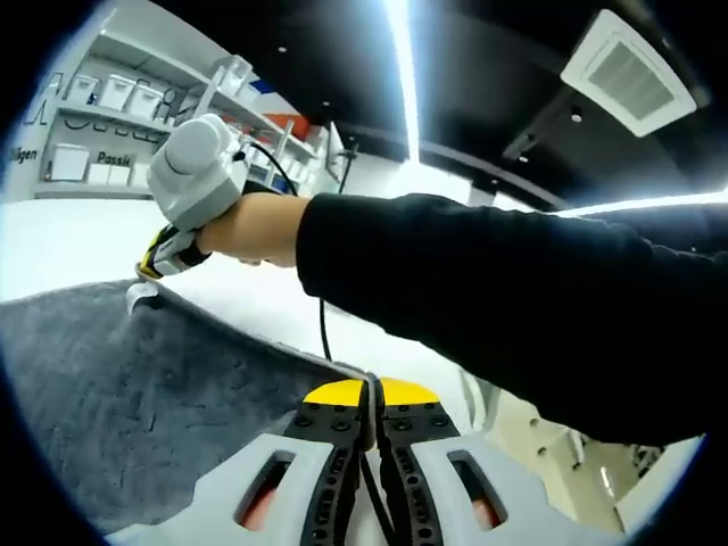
point (x=279, y=230) observed depth: 0.17 meters
point (x=466, y=182) z distance from camera: 4.90 meters
further back: point (x=265, y=248) or point (x=543, y=159): point (x=543, y=159)
